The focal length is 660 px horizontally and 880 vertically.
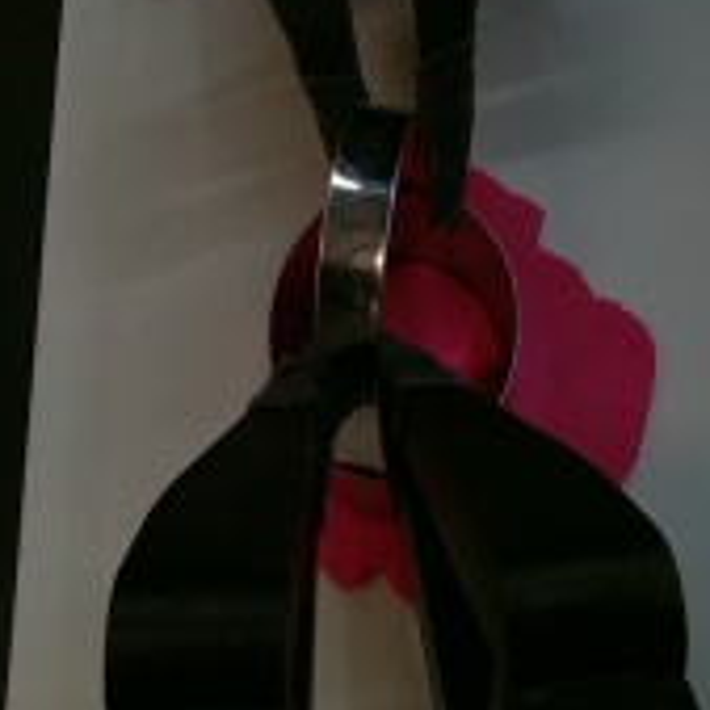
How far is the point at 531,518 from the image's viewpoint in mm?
82

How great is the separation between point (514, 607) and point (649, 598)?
14 mm

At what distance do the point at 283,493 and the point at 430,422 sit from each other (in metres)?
0.03

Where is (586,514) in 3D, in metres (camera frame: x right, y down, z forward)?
(0.028, 0.014, 0.082)

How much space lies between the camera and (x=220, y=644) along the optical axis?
71 millimetres

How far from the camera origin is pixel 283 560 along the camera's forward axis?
7.7 cm

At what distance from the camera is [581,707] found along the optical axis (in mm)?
72

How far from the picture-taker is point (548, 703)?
0.07m

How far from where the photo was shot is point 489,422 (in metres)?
0.11

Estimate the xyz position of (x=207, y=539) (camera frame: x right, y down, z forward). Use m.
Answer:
(-0.018, 0.017, 0.079)

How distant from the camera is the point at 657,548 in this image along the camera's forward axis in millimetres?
76

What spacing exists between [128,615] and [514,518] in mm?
46

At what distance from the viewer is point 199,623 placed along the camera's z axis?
0.233 ft

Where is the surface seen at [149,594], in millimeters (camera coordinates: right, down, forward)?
(-23, 20, 72)

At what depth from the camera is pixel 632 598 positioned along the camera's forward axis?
73mm
